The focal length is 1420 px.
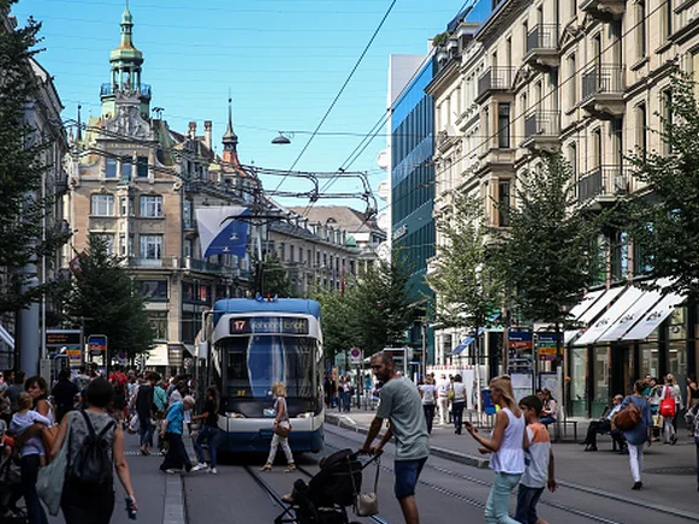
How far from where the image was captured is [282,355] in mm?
29146

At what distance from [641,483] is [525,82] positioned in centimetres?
3568

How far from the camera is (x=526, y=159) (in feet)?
184

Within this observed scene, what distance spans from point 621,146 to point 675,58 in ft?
20.6

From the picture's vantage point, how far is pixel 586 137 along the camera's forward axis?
47.7 meters

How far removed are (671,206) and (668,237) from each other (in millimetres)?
660

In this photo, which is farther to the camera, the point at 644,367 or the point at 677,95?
the point at 644,367

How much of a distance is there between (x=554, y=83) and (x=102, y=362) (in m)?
35.5

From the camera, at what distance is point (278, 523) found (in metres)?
14.1

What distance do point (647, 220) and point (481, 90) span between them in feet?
119

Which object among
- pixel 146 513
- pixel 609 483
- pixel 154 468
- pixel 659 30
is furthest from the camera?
pixel 659 30

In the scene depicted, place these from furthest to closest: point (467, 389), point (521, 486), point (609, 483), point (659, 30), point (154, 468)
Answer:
point (467, 389)
point (659, 30)
point (154, 468)
point (609, 483)
point (521, 486)

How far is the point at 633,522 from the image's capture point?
681 inches

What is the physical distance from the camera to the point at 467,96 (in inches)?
2756

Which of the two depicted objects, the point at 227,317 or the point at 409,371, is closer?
the point at 227,317

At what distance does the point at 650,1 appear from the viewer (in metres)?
41.7

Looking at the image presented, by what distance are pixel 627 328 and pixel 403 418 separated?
2780cm

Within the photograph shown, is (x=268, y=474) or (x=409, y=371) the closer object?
(x=268, y=474)

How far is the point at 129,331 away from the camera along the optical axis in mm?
74687

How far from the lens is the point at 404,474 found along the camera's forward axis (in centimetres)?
1302

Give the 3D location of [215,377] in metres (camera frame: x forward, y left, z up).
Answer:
(29.12, 2.75, -2.39)

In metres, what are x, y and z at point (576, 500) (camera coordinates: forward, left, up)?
(20.48, -3.28, -3.44)

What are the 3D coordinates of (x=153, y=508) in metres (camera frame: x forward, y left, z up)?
(18.59, 2.58, -3.25)
